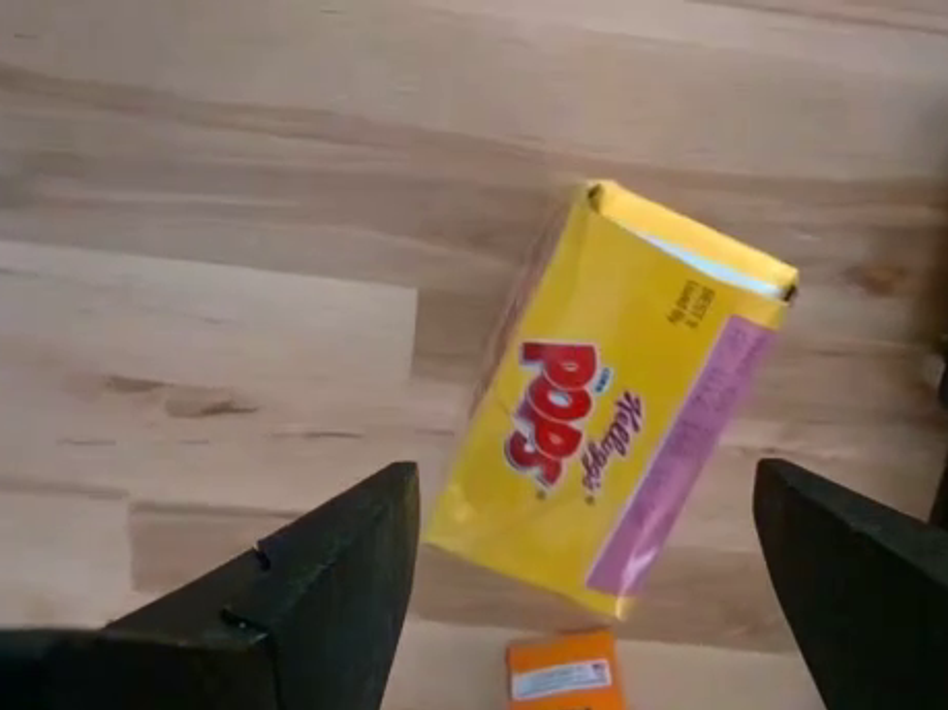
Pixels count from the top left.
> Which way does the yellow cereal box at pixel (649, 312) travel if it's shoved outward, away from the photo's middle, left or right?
Right
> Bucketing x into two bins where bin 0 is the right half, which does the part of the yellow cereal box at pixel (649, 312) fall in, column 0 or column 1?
Column 0
